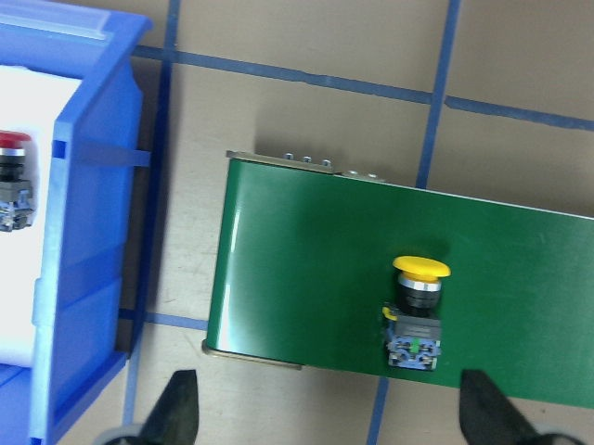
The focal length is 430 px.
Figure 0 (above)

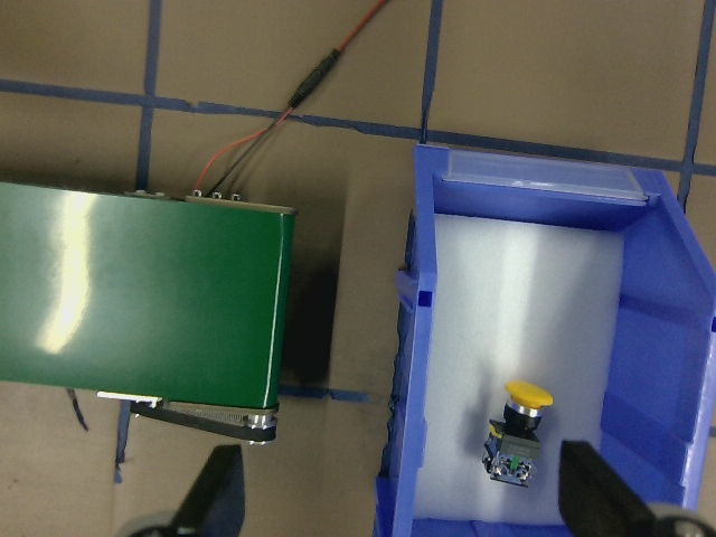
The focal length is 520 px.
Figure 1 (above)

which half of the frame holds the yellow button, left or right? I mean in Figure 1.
right
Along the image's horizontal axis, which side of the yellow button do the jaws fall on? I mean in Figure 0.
left
